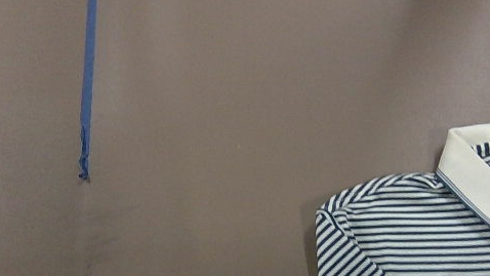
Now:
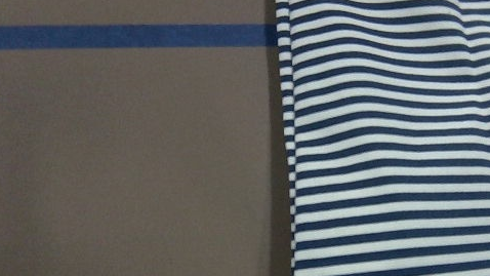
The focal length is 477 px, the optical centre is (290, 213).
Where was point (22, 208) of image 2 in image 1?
out of view
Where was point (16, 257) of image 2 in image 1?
out of view
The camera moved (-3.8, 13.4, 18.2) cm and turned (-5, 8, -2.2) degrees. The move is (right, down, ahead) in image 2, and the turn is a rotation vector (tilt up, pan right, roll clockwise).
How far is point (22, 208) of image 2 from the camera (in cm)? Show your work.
Match in image 1: out of view, so can't triangulate
Depth by eye ≈ 17.2 cm
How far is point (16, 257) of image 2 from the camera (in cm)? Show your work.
Match in image 1: out of view, so can't triangulate
Depth by eye ≈ 16.8 cm
